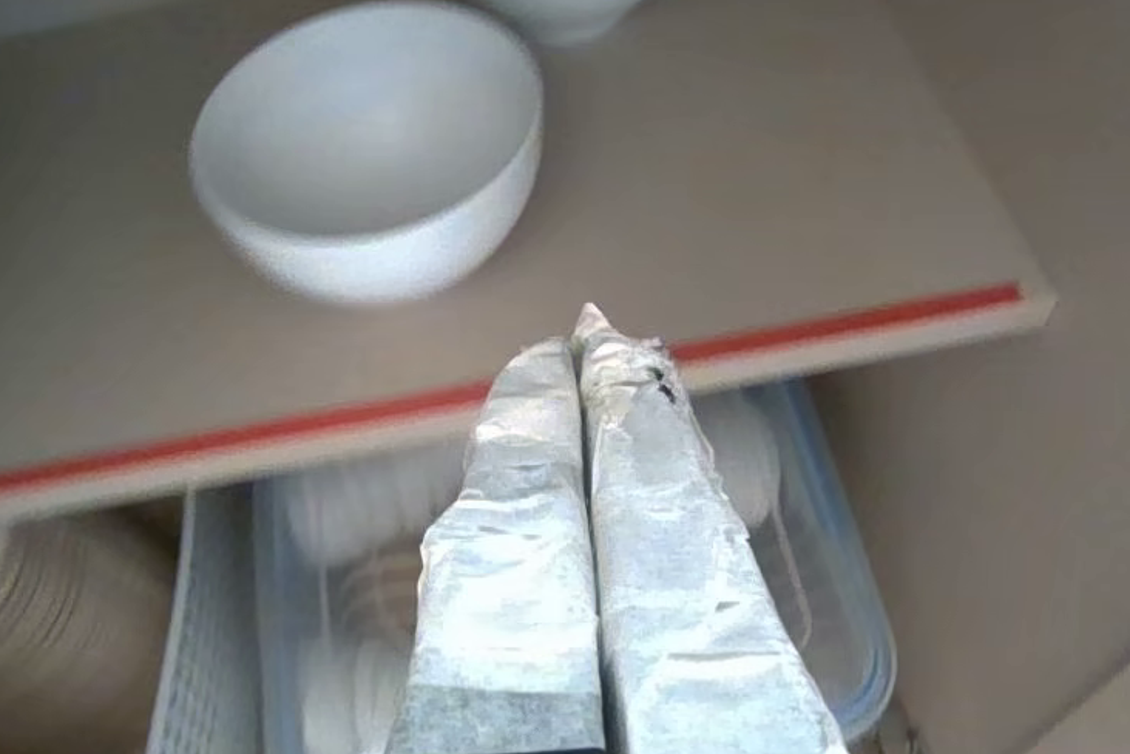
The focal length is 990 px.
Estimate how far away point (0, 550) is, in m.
0.45
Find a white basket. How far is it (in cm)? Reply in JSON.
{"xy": [186, 723], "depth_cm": 56.5}
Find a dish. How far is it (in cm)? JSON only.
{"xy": [371, 152], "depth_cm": 37.1}
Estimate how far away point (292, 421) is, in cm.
34.0
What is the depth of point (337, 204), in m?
0.36
